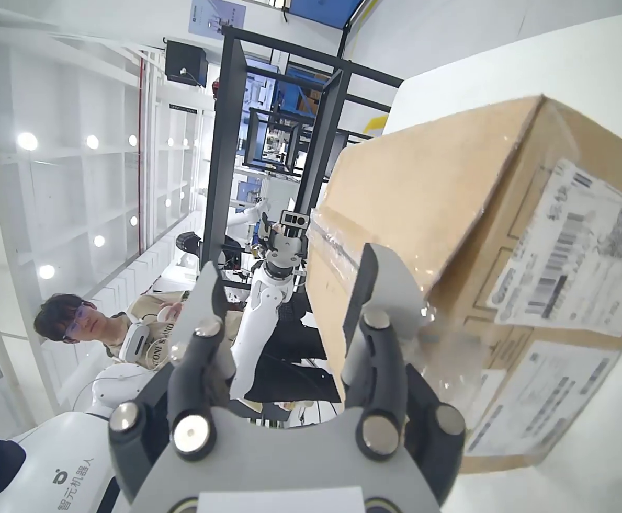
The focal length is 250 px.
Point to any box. x=441, y=210
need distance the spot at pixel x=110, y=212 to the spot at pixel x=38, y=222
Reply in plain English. Going straight from the spot at pixel x=110, y=212 to the spot at pixel x=38, y=222 covers 131 cm.
